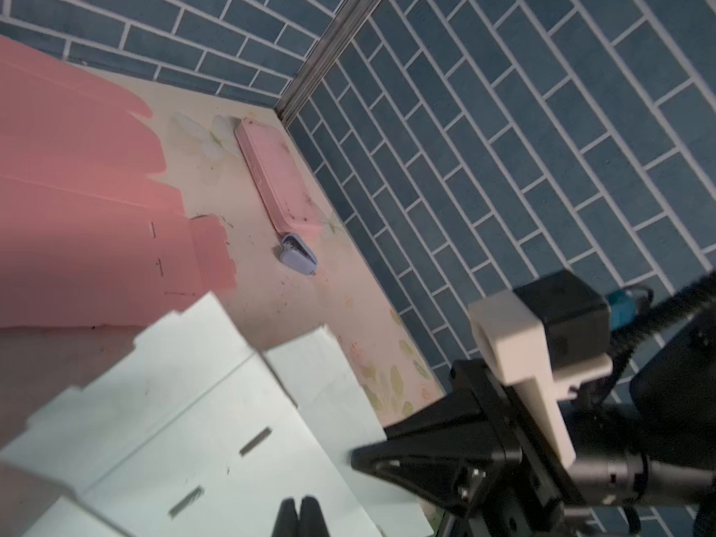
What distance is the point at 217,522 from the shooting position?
165 mm

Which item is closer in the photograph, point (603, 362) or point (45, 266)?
point (603, 362)

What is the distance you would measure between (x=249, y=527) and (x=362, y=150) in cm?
67.1

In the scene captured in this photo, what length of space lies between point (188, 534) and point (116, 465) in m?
0.058

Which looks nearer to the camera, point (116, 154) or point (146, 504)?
point (146, 504)

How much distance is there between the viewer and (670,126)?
55.3cm

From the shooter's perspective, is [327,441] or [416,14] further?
[416,14]

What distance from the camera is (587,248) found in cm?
61.0

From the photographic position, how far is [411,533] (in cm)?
24.2

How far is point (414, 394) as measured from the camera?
592 millimetres

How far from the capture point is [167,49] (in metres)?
0.500

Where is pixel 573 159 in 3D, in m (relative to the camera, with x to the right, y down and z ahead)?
(0.306, -0.143, 0.601)

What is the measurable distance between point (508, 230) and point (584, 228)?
0.325 feet

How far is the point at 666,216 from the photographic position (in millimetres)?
567

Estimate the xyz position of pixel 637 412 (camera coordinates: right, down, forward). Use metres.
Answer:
(0.157, 0.079, 0.224)

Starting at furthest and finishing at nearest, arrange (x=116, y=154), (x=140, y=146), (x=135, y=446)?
(x=140, y=146) > (x=116, y=154) > (x=135, y=446)

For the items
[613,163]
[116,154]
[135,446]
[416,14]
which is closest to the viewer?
[135,446]

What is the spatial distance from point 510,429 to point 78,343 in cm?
31.7

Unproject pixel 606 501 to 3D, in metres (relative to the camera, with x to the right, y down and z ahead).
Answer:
(0.137, 0.123, 0.210)

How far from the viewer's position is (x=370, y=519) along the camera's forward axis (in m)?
0.225

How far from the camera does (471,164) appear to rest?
66.1 centimetres

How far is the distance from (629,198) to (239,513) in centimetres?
63.2

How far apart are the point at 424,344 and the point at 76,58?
0.716m
